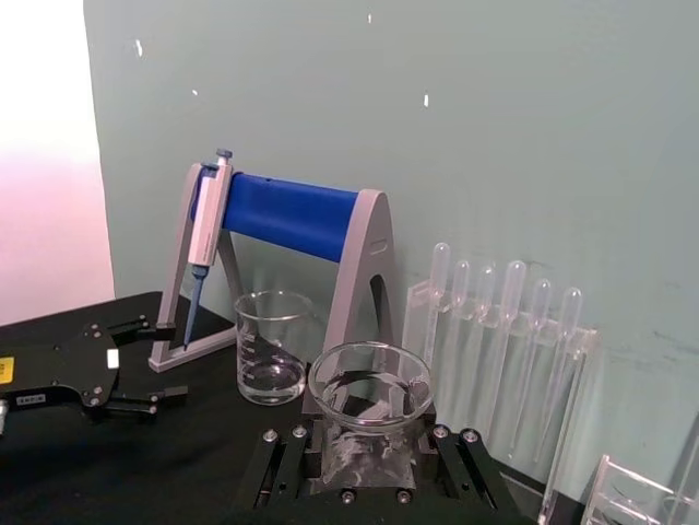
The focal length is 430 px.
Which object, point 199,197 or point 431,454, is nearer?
point 431,454

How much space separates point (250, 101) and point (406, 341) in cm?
40.6

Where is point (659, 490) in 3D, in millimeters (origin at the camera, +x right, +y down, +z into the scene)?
(262, 191, 358)

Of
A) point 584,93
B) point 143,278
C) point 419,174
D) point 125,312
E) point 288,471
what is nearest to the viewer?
point 288,471

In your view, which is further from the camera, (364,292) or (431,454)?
(364,292)

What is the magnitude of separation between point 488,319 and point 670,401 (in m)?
0.156

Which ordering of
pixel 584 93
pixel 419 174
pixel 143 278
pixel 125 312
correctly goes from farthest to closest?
pixel 143 278
pixel 125 312
pixel 419 174
pixel 584 93

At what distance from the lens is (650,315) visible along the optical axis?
342mm

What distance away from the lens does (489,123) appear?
397 mm

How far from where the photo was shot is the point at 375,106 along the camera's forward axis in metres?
0.474

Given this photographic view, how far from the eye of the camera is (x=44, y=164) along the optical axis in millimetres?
881

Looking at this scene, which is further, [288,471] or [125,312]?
[125,312]

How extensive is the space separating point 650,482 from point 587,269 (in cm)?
18.6

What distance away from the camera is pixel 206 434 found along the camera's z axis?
46.2 cm

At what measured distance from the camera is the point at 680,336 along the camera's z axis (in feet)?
1.087

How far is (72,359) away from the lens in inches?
13.62

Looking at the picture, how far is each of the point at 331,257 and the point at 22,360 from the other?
0.868 feet

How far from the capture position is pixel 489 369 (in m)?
0.439

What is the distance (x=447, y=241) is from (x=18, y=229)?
0.892m

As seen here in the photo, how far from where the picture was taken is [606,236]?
1.153ft

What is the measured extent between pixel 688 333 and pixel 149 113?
844 millimetres

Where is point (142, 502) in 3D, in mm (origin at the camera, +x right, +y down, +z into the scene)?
(-180, 211, 376)

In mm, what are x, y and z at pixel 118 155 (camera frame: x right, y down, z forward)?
(-482, -226, 903)
